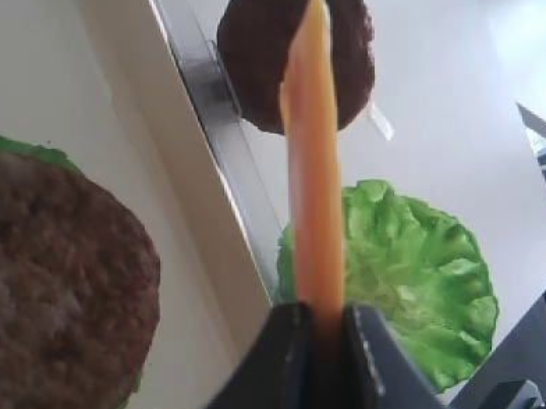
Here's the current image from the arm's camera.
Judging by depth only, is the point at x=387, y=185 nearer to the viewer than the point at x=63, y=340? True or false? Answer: False.
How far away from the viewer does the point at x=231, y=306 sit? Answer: 321 mm.
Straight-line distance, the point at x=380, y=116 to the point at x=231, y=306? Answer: 212 mm.
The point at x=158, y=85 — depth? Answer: 313 mm.
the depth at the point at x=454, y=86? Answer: 566 mm.
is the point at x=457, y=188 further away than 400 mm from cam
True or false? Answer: True.
